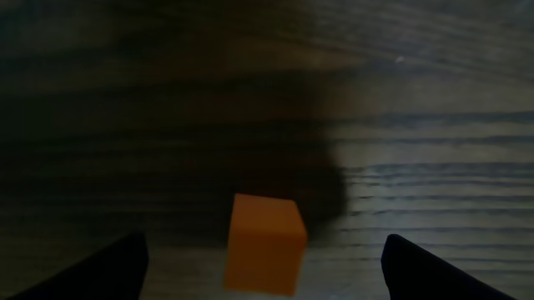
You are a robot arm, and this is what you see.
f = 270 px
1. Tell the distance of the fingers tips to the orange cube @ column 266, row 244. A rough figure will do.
1 centimetre.
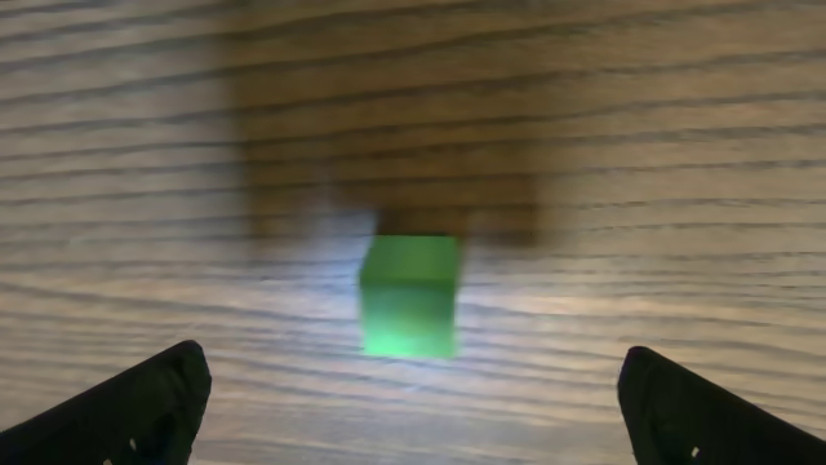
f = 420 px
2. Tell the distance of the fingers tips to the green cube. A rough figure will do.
2 centimetres.
